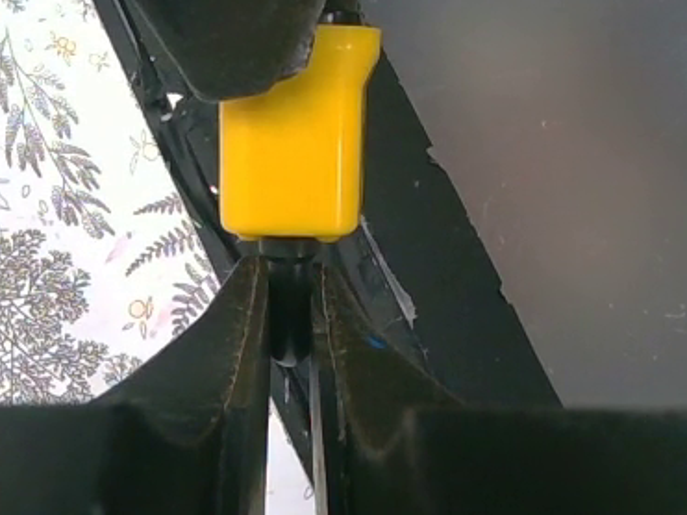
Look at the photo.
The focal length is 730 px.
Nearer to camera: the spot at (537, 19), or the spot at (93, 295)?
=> The spot at (93, 295)
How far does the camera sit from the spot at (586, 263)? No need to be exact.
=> Approx. 0.40 m
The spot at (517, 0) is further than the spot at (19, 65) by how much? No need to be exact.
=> Approx. 0.10 m
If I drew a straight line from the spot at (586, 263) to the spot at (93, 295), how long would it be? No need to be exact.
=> Approx. 0.25 m
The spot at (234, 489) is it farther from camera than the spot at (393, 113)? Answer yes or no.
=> No
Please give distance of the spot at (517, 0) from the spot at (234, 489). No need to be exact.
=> Approx. 0.40 m
